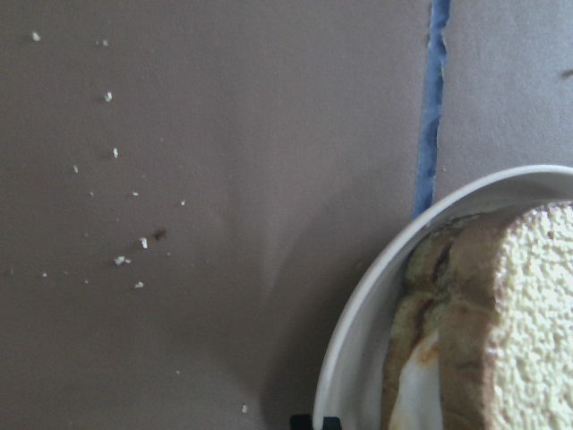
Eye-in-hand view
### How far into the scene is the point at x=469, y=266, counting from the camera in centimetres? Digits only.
13.4

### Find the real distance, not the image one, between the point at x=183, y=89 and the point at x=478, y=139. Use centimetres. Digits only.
13.0

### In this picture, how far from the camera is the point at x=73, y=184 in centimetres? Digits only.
14.2

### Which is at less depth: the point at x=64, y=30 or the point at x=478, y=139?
point at x=64, y=30

